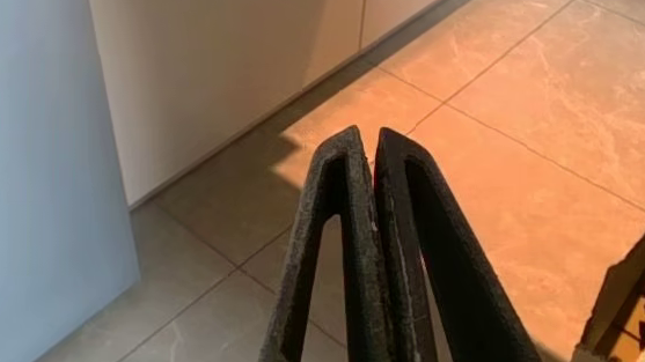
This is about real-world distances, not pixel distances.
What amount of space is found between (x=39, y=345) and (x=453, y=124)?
33.52 inches

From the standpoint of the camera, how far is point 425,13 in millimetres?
1607

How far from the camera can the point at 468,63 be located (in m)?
1.603

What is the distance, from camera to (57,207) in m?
0.927

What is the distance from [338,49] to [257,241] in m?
0.408

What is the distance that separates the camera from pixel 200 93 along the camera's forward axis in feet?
3.760

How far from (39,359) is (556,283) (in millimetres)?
801

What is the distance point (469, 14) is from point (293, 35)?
0.630 meters

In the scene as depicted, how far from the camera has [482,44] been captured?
5.421ft

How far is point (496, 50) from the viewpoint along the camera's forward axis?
5.381ft

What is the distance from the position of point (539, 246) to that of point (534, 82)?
45.3 cm

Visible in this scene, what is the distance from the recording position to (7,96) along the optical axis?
30.83 inches

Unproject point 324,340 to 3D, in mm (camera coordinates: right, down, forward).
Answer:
(1, 226, 1062)

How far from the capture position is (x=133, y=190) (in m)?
1.137

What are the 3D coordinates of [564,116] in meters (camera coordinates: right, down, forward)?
(0.480, -0.131, 1.488)

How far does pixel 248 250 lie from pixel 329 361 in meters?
0.255

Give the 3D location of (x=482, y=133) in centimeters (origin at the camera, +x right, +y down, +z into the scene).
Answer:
(30.7, -9.4, 144.8)

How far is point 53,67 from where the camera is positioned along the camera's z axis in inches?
32.09
